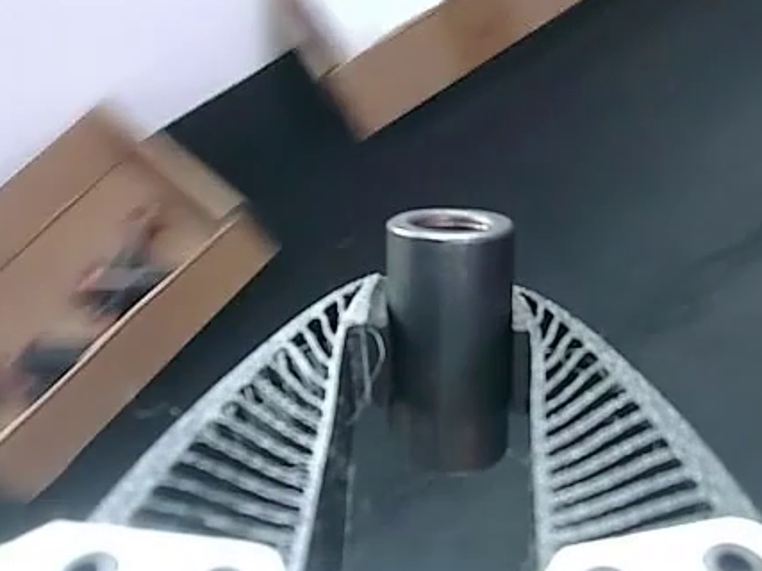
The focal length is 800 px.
- width across the sleeve near (452, 334) (centimeters): 1.8
- distance from camera to the sleeve near (452, 334) (centimeters): 12.0
- longest side of the sleeve near (452, 334) (centimeters): 4.0
